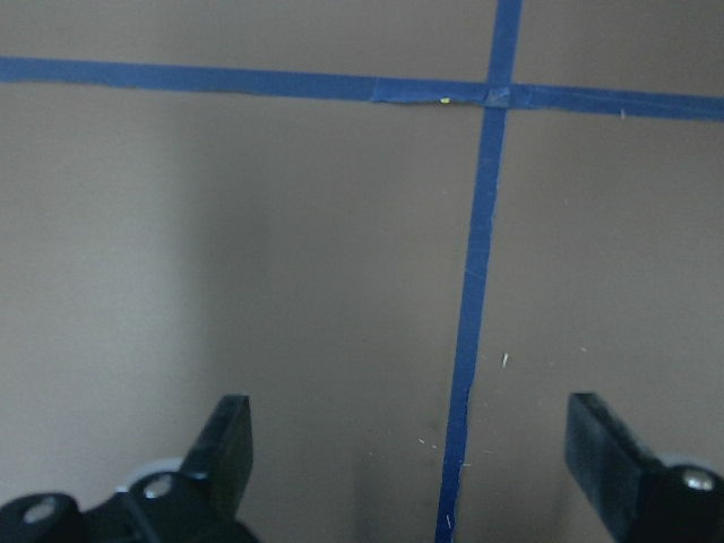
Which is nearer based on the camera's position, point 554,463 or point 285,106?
point 285,106

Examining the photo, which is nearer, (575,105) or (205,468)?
(205,468)

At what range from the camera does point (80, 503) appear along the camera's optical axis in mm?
251

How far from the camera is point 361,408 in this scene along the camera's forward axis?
24.4 cm

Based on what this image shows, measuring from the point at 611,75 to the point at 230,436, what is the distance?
0.200m

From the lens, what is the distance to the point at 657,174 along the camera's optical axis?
8.85 inches

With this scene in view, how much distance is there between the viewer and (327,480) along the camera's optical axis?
0.822ft

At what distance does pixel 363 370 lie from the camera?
0.240 metres

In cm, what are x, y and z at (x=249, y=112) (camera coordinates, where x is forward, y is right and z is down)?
(21.7, -5.0, -6.5)

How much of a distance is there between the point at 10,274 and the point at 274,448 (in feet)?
0.456

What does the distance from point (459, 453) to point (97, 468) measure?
170mm

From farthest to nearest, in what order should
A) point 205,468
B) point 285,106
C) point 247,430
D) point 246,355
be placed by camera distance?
point 246,355 > point 285,106 > point 247,430 > point 205,468

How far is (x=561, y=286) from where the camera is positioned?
234 mm

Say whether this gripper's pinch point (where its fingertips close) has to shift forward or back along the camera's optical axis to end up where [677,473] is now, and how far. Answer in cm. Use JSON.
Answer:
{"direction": "back", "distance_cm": 6.0}

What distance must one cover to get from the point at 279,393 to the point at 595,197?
164mm

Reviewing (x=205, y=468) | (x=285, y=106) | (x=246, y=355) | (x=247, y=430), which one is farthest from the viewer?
(x=246, y=355)

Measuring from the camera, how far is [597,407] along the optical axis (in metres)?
0.130

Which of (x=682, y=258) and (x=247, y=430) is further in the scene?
(x=682, y=258)

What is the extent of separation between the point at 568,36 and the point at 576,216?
0.240 ft

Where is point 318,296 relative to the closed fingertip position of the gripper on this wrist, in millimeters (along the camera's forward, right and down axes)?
(74, -35, -27)

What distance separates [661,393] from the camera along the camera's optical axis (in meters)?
0.244

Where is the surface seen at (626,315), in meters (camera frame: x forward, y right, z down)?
(0.237, 0.114, 0.020)

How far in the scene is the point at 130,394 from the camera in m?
0.240

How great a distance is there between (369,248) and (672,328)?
14.2cm

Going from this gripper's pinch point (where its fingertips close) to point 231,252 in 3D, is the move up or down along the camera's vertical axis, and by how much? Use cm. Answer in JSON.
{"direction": "up", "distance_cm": 4.6}

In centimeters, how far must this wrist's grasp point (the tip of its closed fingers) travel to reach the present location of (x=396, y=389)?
8.4

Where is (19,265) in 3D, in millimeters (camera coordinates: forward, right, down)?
(228, -152, -2)
